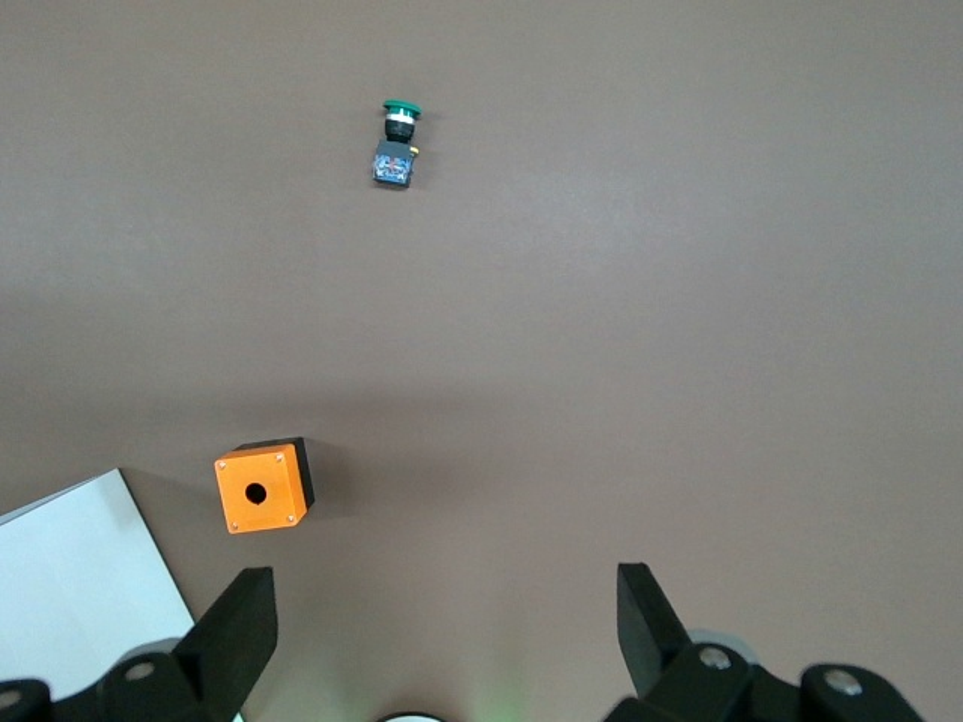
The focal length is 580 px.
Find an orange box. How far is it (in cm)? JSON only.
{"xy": [265, 488], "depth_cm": 58.3}
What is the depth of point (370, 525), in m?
0.656
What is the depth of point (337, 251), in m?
0.614
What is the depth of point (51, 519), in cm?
52.8
